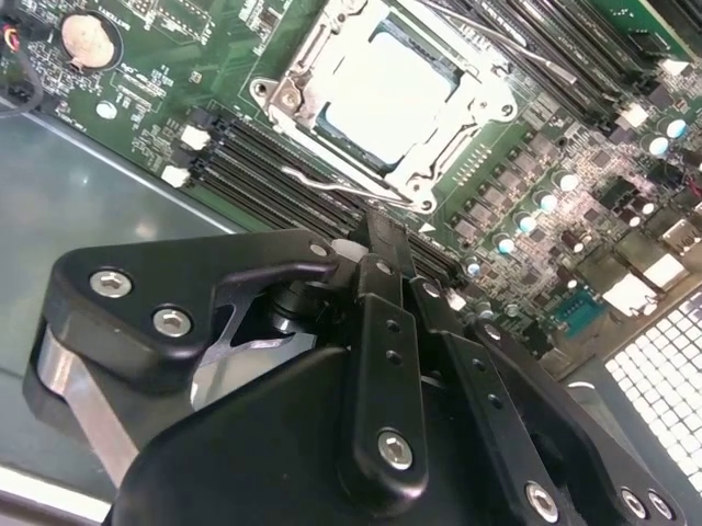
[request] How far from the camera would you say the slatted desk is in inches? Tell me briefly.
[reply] I can't see the slatted desk here.
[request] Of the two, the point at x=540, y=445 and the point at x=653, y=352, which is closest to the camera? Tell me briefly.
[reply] Looks like the point at x=540, y=445.
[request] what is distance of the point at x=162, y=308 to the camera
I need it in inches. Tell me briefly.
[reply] Depth: 2.9 in.
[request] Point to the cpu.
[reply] x=386, y=96
